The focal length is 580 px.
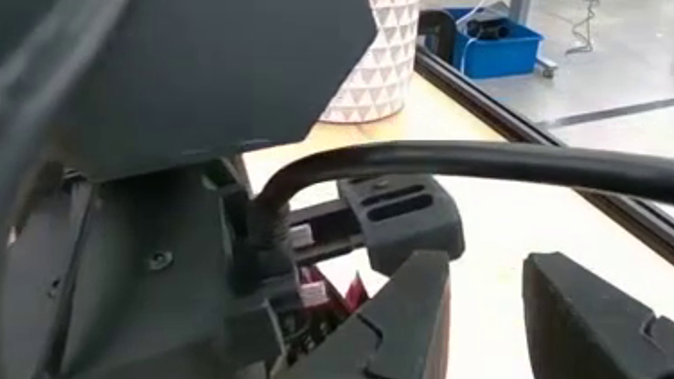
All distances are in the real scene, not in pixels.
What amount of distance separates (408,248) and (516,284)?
0.196 m

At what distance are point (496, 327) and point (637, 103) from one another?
2540 millimetres

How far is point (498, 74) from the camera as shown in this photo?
104.16 inches

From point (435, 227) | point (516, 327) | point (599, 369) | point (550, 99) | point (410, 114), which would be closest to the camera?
point (599, 369)

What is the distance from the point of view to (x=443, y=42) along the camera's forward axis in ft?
2.274

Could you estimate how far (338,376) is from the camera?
0.200 feet

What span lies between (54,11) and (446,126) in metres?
0.466

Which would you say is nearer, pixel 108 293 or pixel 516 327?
pixel 108 293

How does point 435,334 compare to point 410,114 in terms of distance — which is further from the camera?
point 410,114

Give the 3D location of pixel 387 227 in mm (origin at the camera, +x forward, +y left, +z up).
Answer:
(190, -17, -12)

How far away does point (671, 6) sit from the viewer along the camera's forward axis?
151.90 inches

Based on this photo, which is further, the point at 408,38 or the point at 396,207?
the point at 408,38

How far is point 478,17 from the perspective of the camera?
2.726 metres

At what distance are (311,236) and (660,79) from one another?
10.014 feet

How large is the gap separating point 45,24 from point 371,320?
58 millimetres

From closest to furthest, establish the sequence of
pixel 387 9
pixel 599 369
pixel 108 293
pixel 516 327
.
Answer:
pixel 599 369
pixel 108 293
pixel 516 327
pixel 387 9

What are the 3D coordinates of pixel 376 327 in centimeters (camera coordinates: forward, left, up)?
(7.2, -0.5, -1.7)

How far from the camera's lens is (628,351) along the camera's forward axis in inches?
2.42

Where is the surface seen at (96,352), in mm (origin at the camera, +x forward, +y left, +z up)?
(133, 50, -35)

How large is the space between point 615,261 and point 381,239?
0.260m

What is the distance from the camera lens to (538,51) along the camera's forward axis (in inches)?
105.49

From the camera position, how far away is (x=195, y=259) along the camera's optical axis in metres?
0.148

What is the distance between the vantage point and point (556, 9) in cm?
359.8
